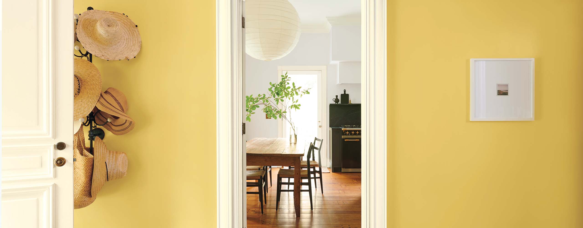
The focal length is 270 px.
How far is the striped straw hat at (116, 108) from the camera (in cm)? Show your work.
Opposite edges: (114, 88), (114, 134)
Actual span ~ 27.8 cm
Span in pixels = 134 - 88 = 46 px
Depth = focal length * actual span / span in pixels = 270 * 27.8 / 46 = 163.2 cm
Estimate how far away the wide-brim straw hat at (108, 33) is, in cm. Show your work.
Opposite edges: (75, 32), (139, 32)
Actual span ~ 36.6 cm
Span in pixels = 139 - 75 = 64 px
Depth = focal length * actual span / span in pixels = 270 * 36.6 / 64 = 154.4 cm
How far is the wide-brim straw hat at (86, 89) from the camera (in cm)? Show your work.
Opposite edges: (77, 57), (77, 120)
Actual span ~ 34.4 cm
Span in pixels = 120 - 57 = 63 px
Depth = focal length * actual span / span in pixels = 270 * 34.4 / 63 = 147.4 cm
